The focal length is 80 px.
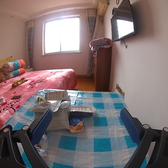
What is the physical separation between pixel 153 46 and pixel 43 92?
857 millimetres

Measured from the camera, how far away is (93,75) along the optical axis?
2.201 metres

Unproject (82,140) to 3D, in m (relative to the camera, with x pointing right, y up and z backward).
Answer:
(-0.007, -0.190, -0.231)

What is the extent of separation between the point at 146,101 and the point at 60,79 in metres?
1.067

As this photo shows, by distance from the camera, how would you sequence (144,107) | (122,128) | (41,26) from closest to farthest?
(122,128)
(144,107)
(41,26)

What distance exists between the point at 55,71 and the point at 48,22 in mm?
2263

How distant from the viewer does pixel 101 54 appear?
1.564 meters

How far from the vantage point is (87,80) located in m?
2.557

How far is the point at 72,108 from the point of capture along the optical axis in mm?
360

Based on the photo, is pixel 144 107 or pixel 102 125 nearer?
pixel 102 125

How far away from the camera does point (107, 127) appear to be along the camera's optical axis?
0.927ft

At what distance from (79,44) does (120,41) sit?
1.897m

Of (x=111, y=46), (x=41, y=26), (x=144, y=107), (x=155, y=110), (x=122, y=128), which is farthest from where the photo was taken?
(x=41, y=26)

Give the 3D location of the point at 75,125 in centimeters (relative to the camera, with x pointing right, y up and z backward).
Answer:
(-3.2, -15.4, -28.2)

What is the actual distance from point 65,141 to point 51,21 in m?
3.504

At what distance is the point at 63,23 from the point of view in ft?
7.685

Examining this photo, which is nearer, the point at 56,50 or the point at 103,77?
the point at 103,77

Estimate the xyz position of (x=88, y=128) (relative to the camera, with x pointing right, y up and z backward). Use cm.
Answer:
(1.7, -16.8, -28.6)

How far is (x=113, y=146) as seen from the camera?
20.1cm

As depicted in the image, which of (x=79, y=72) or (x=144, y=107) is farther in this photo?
(x=79, y=72)

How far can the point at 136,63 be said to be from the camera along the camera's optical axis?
2.193 feet

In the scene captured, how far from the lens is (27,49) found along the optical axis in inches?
97.59

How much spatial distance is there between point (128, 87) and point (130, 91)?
0.259 ft
